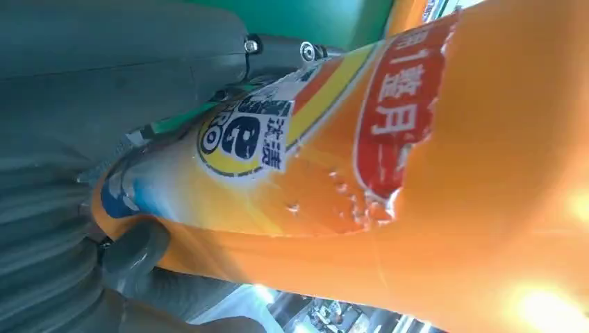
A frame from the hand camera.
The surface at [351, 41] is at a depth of 18.3 inches.
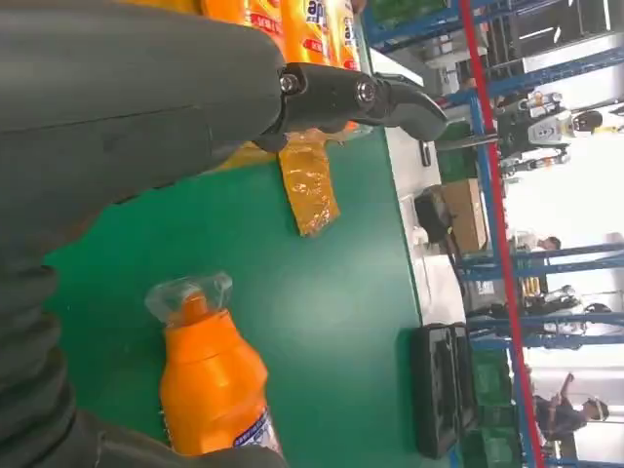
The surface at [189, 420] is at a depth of 11.1 inches.
